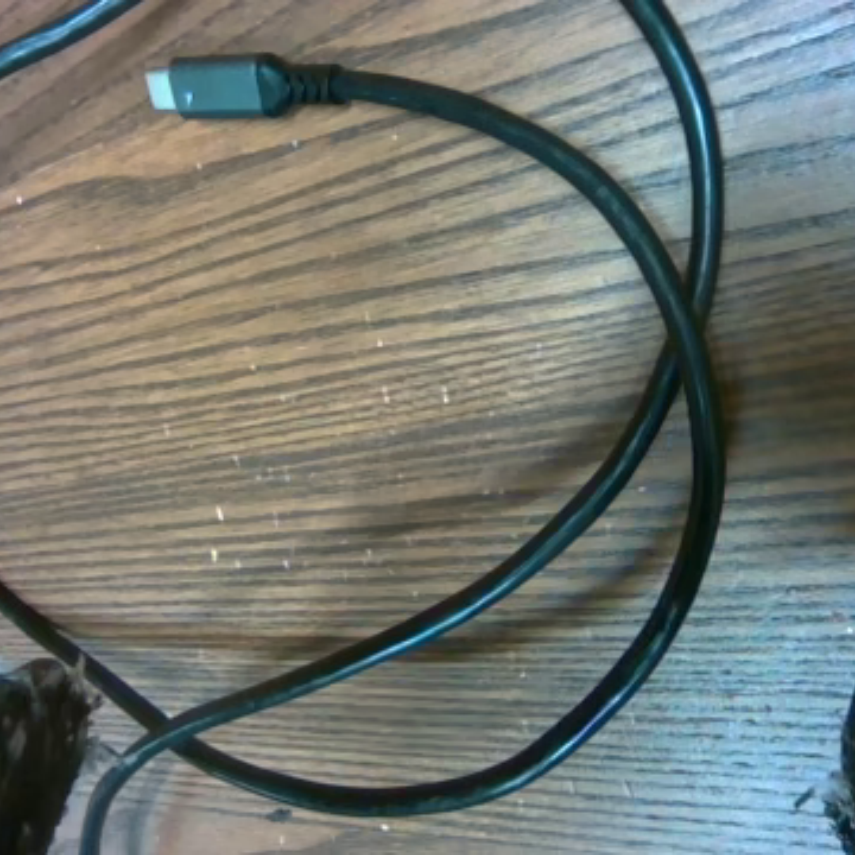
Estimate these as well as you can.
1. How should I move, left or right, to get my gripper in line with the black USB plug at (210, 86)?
From what I can see, left.
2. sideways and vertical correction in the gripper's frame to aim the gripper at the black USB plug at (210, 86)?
Go 5.0 centimeters to the left and 6.9 centimeters up.
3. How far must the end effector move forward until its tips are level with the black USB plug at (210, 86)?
Looks like 8.5 centimeters.
